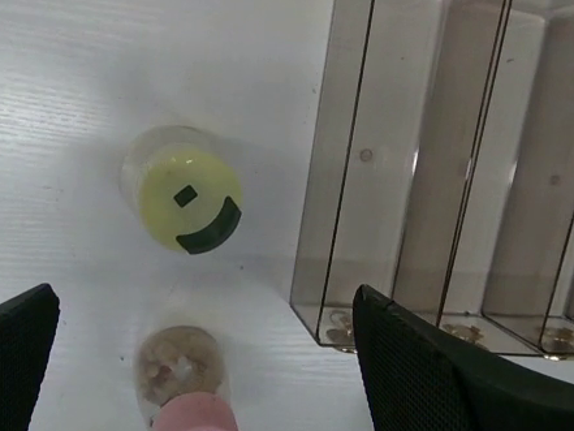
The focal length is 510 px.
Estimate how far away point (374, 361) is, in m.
0.124
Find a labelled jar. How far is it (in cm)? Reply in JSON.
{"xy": [180, 369], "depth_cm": 34.7}
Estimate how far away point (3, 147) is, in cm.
30.5
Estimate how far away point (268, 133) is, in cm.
33.3
